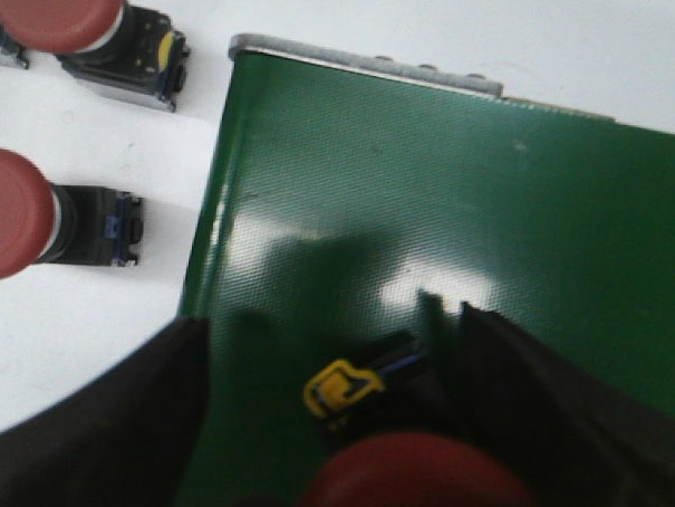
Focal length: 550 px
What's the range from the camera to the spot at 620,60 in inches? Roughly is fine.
I'd estimate 9 in.
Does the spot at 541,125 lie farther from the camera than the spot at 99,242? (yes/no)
no
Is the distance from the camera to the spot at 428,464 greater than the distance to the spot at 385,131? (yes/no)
no
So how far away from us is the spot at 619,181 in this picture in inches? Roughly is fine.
It's roughly 6 in from the lens.
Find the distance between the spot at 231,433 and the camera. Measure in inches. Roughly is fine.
Estimated at 6 in.
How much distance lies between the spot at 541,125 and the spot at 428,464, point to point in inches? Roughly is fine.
Looks like 4 in.
